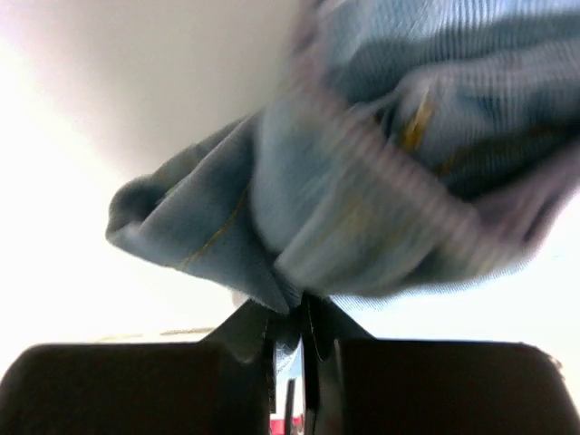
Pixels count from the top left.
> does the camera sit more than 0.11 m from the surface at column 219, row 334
nope
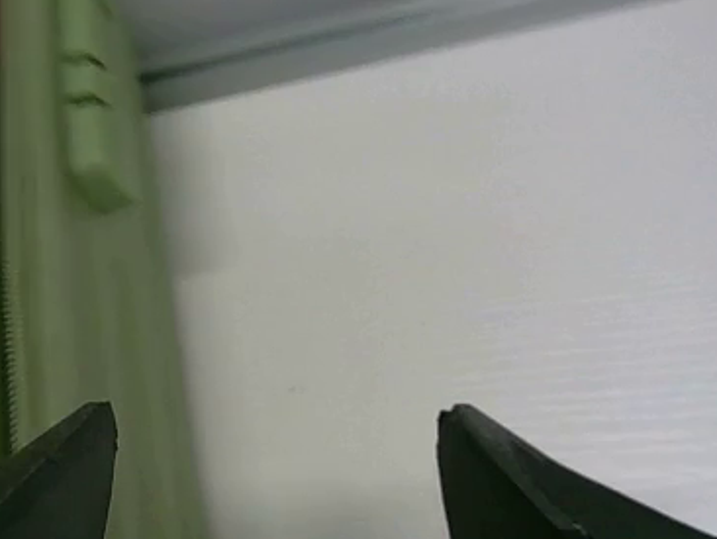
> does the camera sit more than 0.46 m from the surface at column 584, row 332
nope
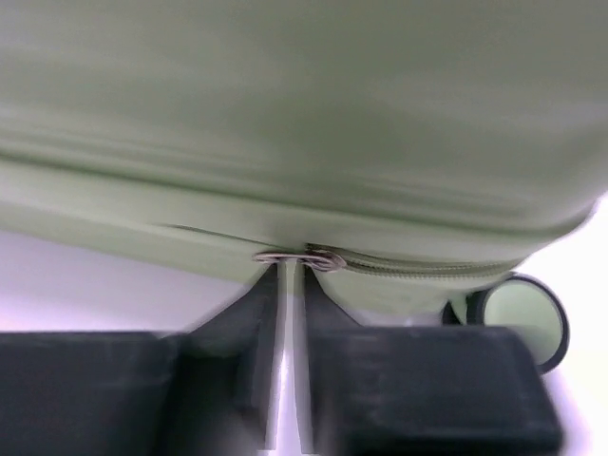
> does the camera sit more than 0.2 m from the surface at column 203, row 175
nope
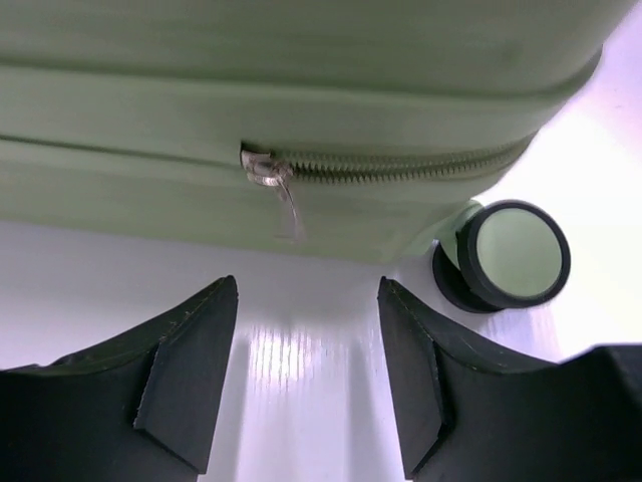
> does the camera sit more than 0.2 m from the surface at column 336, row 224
nope
